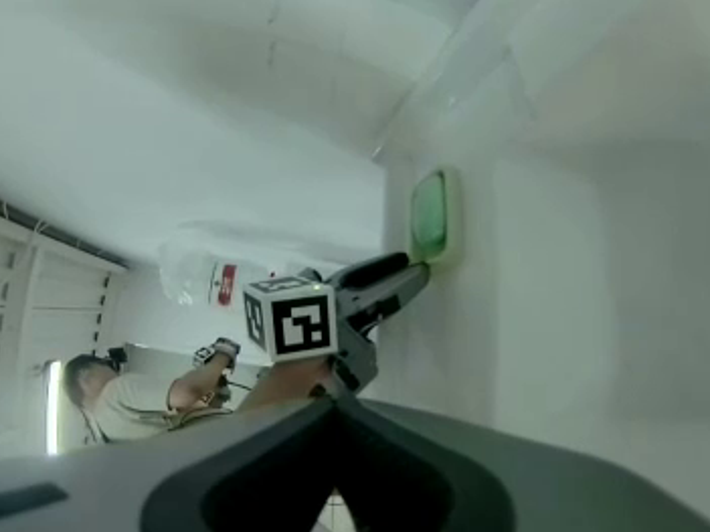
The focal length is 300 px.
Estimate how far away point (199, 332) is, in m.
2.93
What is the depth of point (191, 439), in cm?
7.1
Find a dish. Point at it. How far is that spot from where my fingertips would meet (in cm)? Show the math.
Where the fingertips would meet: at (309, 390), depth: about 10.7 cm
Dish: at (427, 217), depth: about 36.6 cm
Forward = object depth - fingertip depth = 36.6 - 10.7 = 25.9 cm
Right of the fingertips: about 13.1 cm
Down from the fingertips: about -9.0 cm
Straight-line distance = sqrt(forward^2 + right^2 + down^2) = sqrt(25.9^2 + 13.1^2 + (-9.0)^2) = 30.4 cm
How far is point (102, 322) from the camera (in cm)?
282.3
